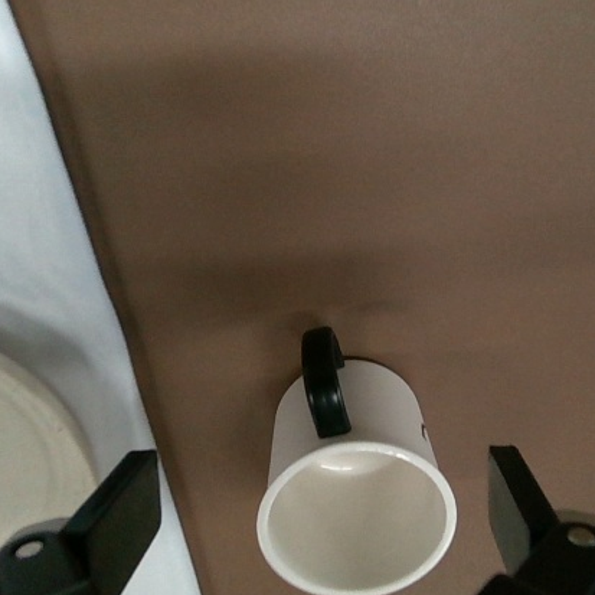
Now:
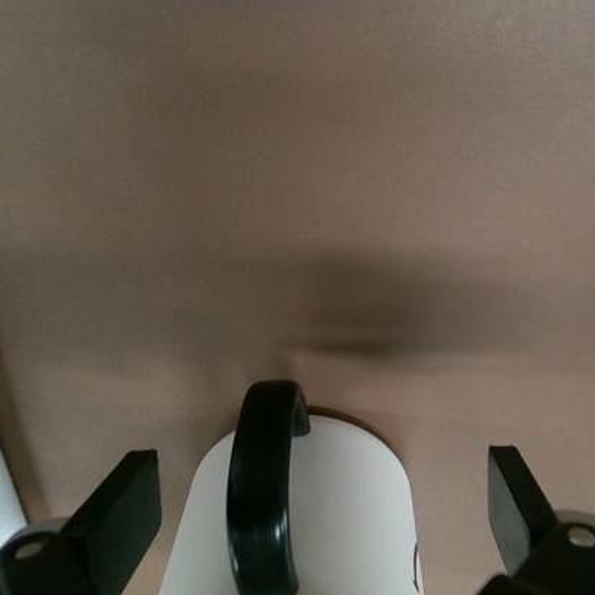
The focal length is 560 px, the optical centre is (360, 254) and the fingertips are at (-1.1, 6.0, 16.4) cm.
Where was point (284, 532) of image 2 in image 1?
[339, 398]
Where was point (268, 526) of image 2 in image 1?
[330, 395]
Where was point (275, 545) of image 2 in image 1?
[336, 405]
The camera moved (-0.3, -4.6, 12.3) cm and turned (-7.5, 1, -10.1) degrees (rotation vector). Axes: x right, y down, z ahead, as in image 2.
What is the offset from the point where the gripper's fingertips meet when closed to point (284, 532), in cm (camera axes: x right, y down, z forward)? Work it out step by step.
Same point in image 1: (339, 398)
Lens distortion: small
Corrected for the turn = (339, 398) rotated by (7.5, -1, 10.1) degrees = (312, 316)
Disparity in y = 316 - 532 = -216 px
Pixels from centre = 316 - 254 = 62 px
Depth = (focal length * move down - pixels from centre * move ahead) / disparity = (560 * (-4.6) - 62 * 12.3) / (-216) = (-2576 - 762.6) / (-216) = -3338.6 / (-216) = 15.5 cm
Right of the camera = (x - centre x) * depth / focal length = (284 - 360) * 15.5 / 560 = -2.1 cm
Down from the camera = (y - centre y) * depth / focal length = (532 - 254) * 15.5 / 560 = 7.7 cm
From the fingertips = (right, down, depth) - fingertips = (-2.1, 7.7, 15.5) - (-1.1, 6.0, 16.4) = (-1.0, 1.7, -0.9) cm
Is that point where the fingertips would close? maybe
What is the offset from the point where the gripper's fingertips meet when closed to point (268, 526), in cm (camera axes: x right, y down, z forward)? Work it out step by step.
Same point in image 1: (330, 395)
Lens distortion: small
Corrected for the turn = (330, 395) rotated by (7.5, -1, 10.1) degrees = (304, 312)
Disparity in y = 312 - 526 = -214 px
Pixels from centre = 312 - 254 = 58 px
Depth = (focal length * move down - pixels from centre * move ahead) / disparity = (560 * (-4.6) - 58 * 12.3) / (-214) = (-2576 - 713.4) / (-214) = -3289.4 / (-214) = 15.4 cm
Right of the camera = (x - centre x) * depth / focal length = (268 - 360) * 15.4 / 560 = -2.5 cm
Down from the camera = (y - centre y) * depth / focal length = (526 - 254) * 15.4 / 560 = 7.5 cm
From the fingertips = (right, down, depth) - fingertips = (-2.5, 7.5, 15.4) - (-1.1, 6.0, 16.4) = (-1.4, 1.5, -1.0) cm
Is that point where the fingertips would close? maybe
